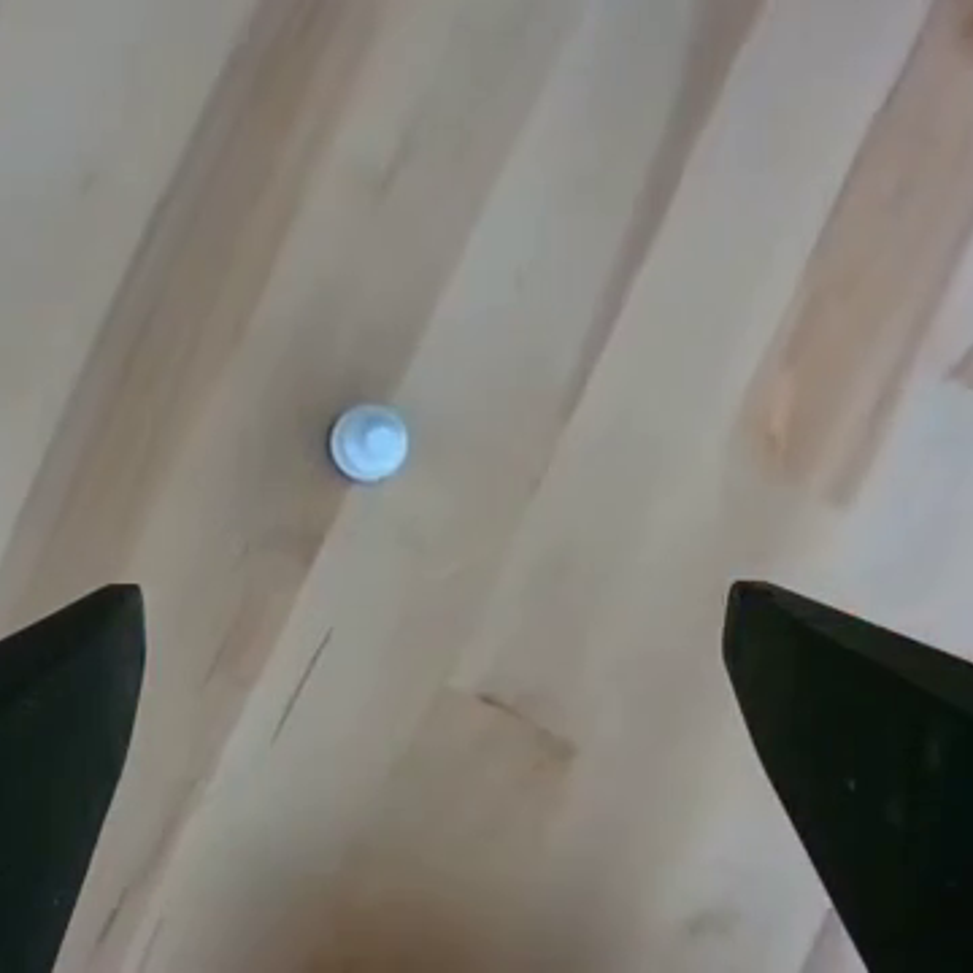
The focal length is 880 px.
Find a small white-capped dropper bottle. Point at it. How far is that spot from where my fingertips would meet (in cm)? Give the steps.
Where the fingertips would meet: pixel (460, 633), depth ~ 10.9 cm
Small white-capped dropper bottle: pixel (368, 444), depth ~ 19.2 cm
Ahead = object depth - fingertip depth = 19.2 - 10.9 = 8.3 cm
Right of the fingertips ~ -1.2 cm
Down from the fingertips ~ -2.7 cm
Total distance = sqrt(ahead**2 + right**2 + down**2) = sqrt(8.3**2 + (-1.2)**2 + (-2.7)**2) = 8.8 cm
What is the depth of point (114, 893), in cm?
22.9
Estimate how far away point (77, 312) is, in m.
0.227
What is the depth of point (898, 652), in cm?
8.7
